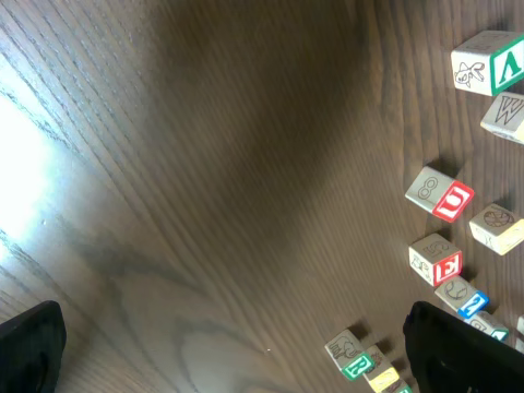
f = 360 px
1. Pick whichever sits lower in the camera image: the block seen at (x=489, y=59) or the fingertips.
the fingertips
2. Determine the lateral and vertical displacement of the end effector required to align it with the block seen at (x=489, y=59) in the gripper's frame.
166 millimeters right, 53 millimeters up
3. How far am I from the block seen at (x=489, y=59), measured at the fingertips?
approx. 243 millimeters
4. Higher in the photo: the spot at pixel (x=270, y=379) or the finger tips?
the finger tips
